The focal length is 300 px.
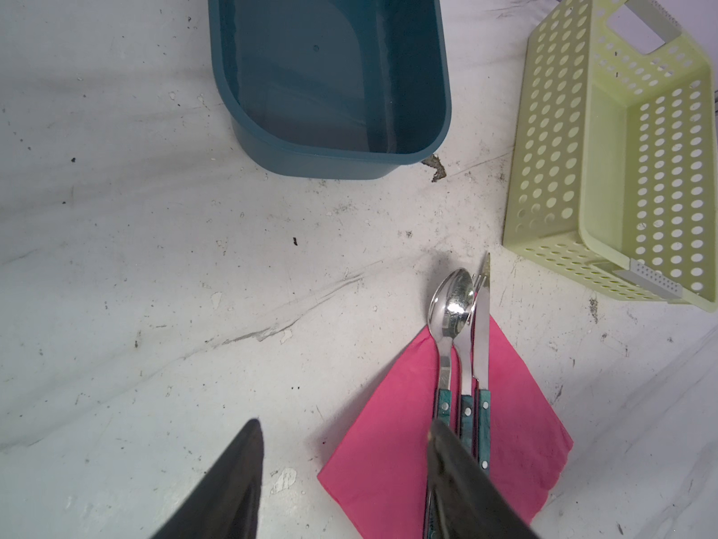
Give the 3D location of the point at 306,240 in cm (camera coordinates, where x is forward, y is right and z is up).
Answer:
(24.1, -4.3, 2.2)

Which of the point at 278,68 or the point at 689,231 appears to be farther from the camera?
the point at 689,231

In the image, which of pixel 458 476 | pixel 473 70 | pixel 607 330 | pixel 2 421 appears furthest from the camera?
pixel 607 330

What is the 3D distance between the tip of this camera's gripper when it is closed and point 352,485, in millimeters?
159

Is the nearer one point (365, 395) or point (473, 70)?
point (365, 395)

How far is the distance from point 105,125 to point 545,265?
402 mm

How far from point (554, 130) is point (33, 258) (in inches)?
16.49

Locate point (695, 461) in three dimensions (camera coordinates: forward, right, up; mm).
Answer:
(409, 435, -231)

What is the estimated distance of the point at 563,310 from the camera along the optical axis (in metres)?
0.347

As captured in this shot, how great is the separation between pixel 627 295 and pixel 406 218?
278 millimetres

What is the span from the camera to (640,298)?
348 millimetres

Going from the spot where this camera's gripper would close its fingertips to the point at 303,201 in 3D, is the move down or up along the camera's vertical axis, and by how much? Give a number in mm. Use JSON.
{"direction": "up", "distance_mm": 101}

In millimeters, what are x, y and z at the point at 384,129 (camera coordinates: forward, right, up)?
(277, 23, 120)

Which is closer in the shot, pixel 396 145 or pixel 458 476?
pixel 458 476

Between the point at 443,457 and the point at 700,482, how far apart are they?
569 mm

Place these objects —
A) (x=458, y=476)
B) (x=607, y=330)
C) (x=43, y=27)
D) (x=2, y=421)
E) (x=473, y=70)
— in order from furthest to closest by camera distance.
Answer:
(x=607, y=330)
(x=473, y=70)
(x=43, y=27)
(x=2, y=421)
(x=458, y=476)

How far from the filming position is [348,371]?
0.796ft

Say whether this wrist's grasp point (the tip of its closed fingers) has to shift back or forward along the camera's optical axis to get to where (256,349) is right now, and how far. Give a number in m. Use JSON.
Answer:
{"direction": "forward", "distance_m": 0.123}

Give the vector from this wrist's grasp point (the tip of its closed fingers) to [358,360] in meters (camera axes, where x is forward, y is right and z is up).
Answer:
(0.152, 0.003, -0.019)

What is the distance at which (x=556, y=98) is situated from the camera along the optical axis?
0.301 m

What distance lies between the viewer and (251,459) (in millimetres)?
82

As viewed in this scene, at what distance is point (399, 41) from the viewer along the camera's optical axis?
26.9 centimetres

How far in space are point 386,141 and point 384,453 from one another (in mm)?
246

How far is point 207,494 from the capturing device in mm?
65

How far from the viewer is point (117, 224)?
0.193 m

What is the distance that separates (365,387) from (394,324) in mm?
54

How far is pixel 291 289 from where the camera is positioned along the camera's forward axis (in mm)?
232
